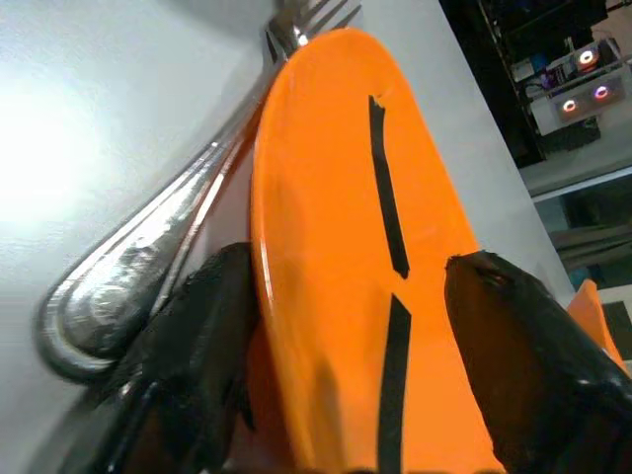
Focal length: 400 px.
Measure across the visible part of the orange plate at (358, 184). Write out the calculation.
True size ≈ 14.6 cm
Endpoints: (342, 31), (380, 392)
Size in the image = √((380 - 342)² + (392 - 31)²) = 363 px
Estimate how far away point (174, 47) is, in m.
0.12
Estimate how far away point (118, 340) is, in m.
0.08
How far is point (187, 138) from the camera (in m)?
0.11
